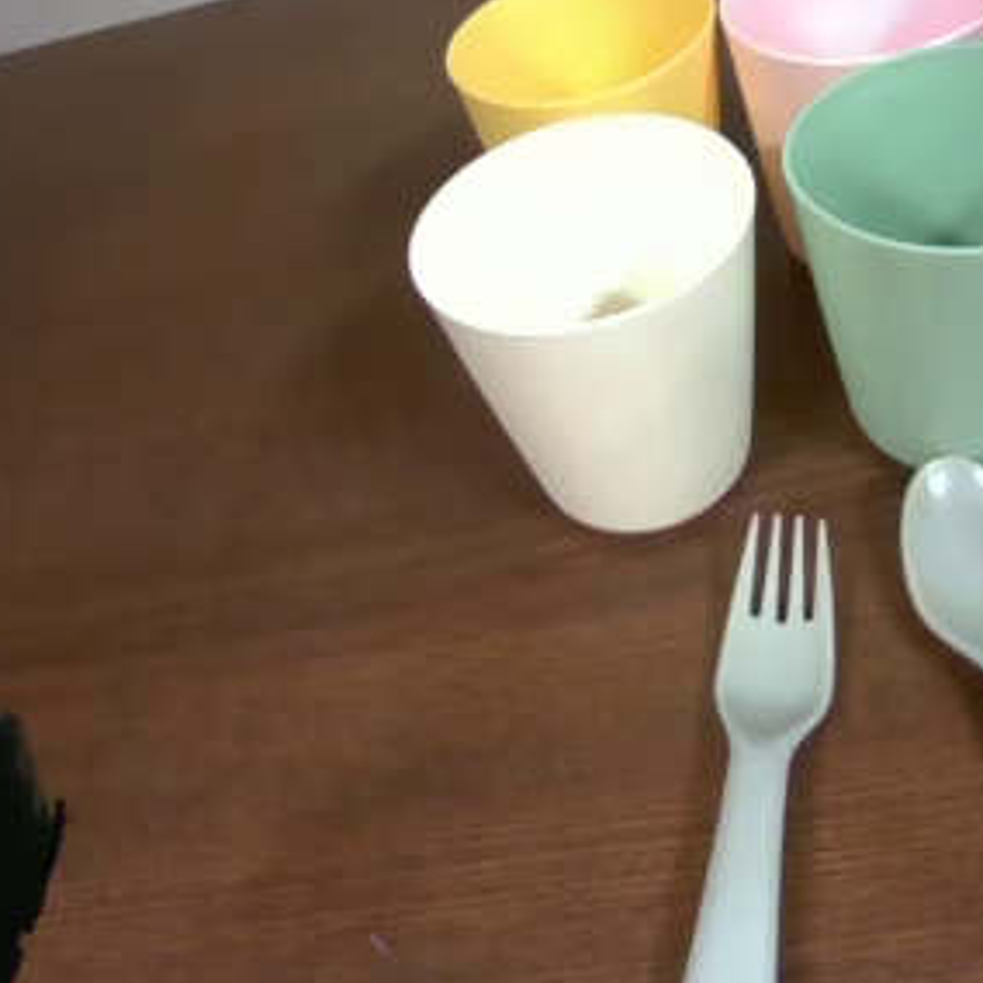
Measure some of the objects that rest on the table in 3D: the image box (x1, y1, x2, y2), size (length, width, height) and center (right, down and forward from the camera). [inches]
white cup: [408, 114, 755, 533]; [3.0, 2.9, 3.3]; [1.3, -1.4, 10.7] in

